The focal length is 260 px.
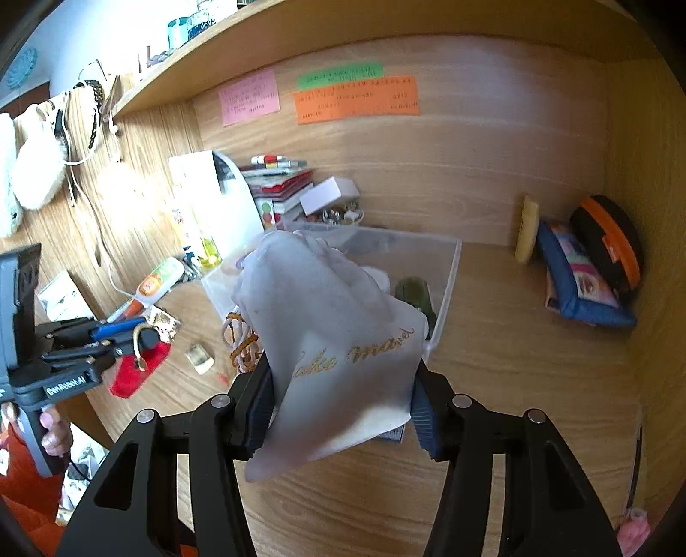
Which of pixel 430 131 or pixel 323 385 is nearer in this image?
pixel 323 385

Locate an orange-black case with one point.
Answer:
(609,244)

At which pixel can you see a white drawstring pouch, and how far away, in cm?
(330,326), 8.9 cm

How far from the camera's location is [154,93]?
26.4 cm

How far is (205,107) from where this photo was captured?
0.423m

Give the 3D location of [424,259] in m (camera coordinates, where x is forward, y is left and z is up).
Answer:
(0.306, -0.103, 0.030)

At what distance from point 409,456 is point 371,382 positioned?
0.138 meters

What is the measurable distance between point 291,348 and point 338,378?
0.021m

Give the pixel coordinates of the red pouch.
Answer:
(137, 373)

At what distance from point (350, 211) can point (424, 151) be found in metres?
0.152

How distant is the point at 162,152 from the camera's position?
397mm

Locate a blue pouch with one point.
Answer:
(579, 279)

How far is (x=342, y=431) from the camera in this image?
8.2 cm

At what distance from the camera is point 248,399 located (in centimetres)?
7.7

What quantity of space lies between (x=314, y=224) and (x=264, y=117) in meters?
0.256

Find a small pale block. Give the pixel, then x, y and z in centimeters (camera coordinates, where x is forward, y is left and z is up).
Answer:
(200,358), at (26.6, 16.0, -8.5)

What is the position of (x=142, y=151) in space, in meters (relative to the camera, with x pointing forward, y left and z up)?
(0.354, 0.376, 0.256)

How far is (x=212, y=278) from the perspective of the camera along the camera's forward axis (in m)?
0.284

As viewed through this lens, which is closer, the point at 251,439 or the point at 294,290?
the point at 251,439

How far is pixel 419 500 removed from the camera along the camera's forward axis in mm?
137

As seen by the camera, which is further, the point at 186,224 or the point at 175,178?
the point at 186,224

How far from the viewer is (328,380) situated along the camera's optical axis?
3.23 inches
